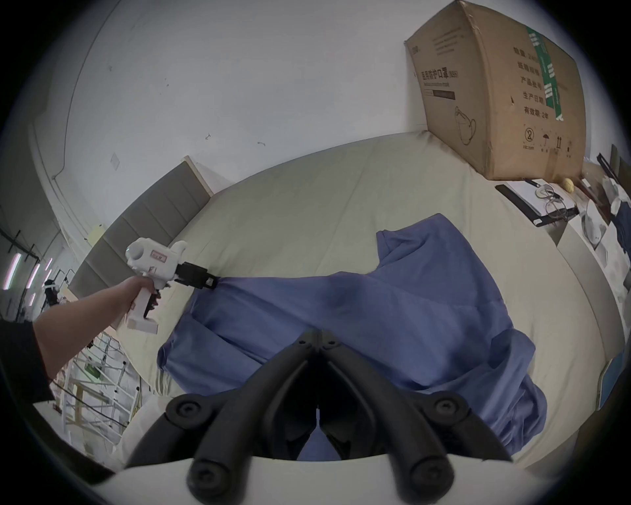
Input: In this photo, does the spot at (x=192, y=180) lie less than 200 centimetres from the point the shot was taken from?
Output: yes
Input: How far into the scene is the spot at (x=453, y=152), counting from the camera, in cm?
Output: 47.7 centimetres from the camera.
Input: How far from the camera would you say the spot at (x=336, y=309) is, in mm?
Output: Around 253 millimetres.
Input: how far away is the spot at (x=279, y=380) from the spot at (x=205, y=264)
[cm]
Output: About 56.3 centimetres, straight-line.
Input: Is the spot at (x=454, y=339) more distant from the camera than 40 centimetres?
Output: no
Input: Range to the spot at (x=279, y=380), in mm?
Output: 61 millimetres.
